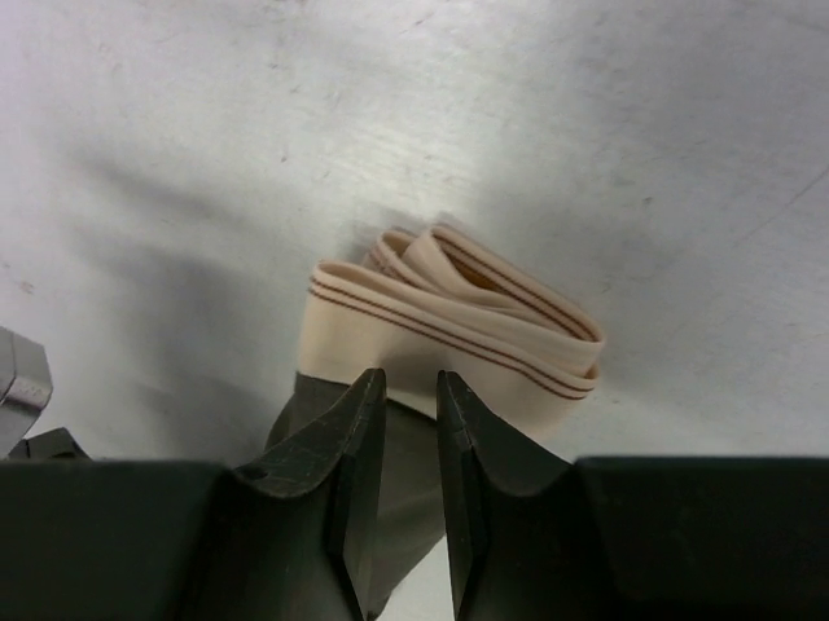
<question>What forward distance along the gripper's pointing direction separates the fingertips from the beige waistband in cm?</question>
<answer>Roughly 1.2 centimetres.</answer>
<question>To get my fingers lined up with the beige waistband, which way and how far do I move sideways in cm?</question>
<answer>Right by 0.8 centimetres.</answer>
